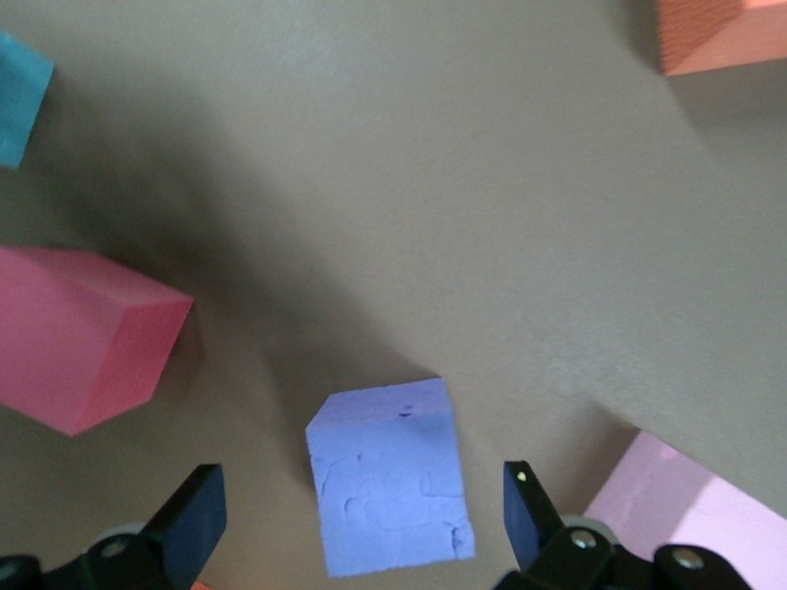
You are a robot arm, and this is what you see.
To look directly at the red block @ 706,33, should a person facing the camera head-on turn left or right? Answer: Left
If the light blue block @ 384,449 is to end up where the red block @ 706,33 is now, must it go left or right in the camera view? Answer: Right
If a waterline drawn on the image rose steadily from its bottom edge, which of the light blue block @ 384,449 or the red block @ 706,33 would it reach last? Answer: The red block
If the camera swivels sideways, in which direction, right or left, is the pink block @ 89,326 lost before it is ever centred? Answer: Right
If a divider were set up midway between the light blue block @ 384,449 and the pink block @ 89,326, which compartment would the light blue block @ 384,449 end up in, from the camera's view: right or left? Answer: Right
